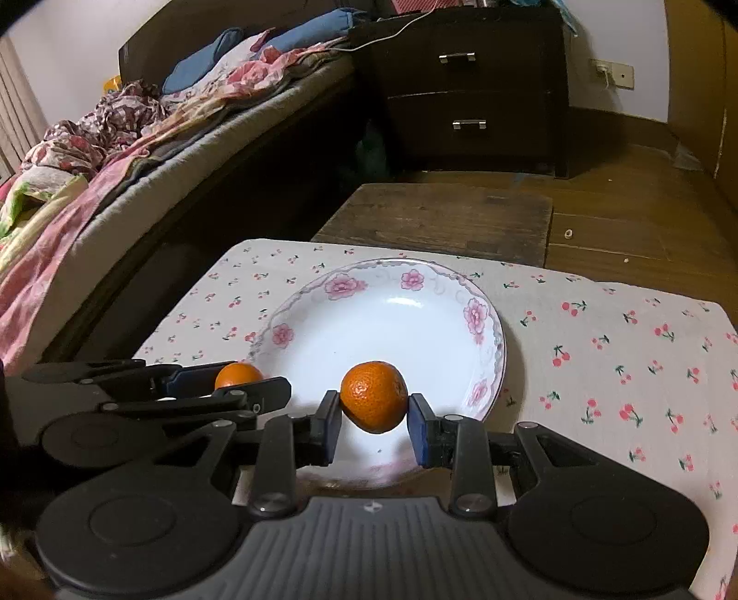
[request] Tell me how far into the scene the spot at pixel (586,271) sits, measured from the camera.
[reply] roughly 0.589 m
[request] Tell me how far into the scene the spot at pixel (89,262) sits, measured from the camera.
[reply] roughly 0.310 m
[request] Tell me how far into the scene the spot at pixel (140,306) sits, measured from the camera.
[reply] roughly 0.385 m
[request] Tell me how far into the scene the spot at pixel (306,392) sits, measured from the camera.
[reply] roughly 0.252 m
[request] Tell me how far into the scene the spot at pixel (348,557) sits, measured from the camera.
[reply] roughly 0.044 m
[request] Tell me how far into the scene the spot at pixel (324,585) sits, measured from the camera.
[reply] roughly 0.037 m
